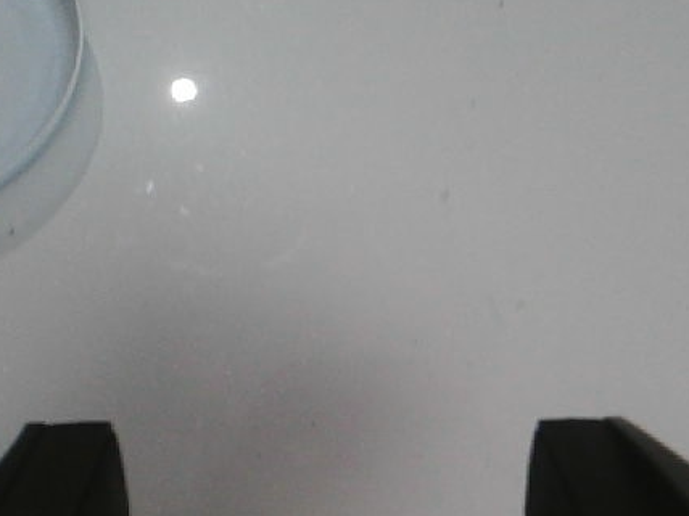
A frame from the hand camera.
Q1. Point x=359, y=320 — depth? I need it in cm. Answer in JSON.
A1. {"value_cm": 35.4}

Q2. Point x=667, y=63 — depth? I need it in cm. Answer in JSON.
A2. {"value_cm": 41.3}

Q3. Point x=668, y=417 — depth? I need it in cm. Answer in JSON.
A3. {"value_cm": 34.7}

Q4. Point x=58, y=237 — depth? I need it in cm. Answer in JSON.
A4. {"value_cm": 35.8}

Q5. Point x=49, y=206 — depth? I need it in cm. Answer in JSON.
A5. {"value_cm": 36.3}

